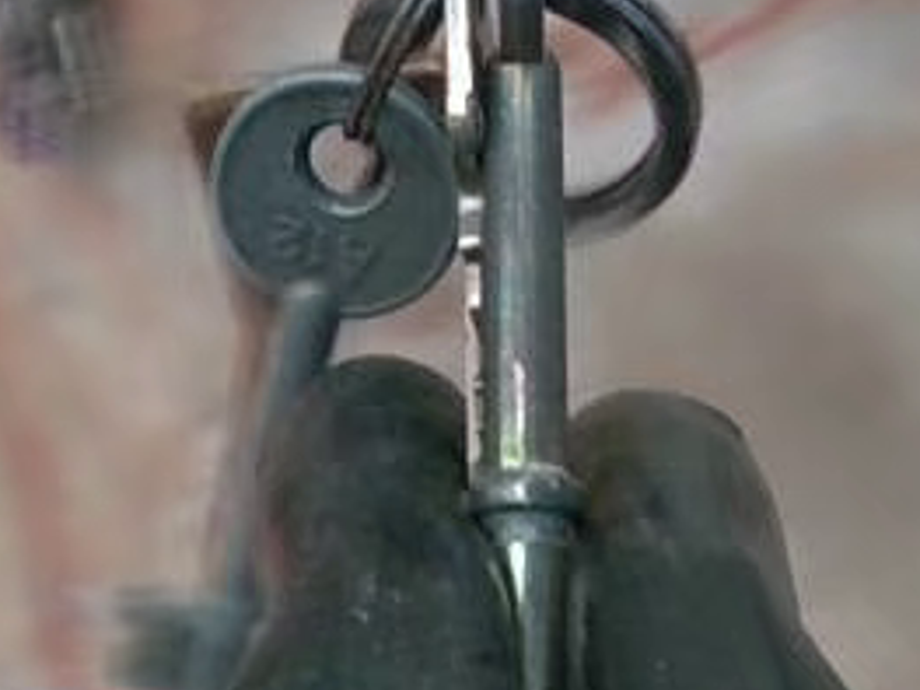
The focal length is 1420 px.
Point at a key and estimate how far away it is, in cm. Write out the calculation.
Pixel: (376, 239)
Edges: (334, 68), (334, 295)
Apparent span = 295 - 68 = 227 px
Physical span: about 1.8 cm
Depth = focal length * physical span / apparent span = 1420 * 1.8 / 227 = 11.3 cm
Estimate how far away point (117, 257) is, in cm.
44.9
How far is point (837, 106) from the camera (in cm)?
29.8
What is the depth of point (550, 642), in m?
0.079
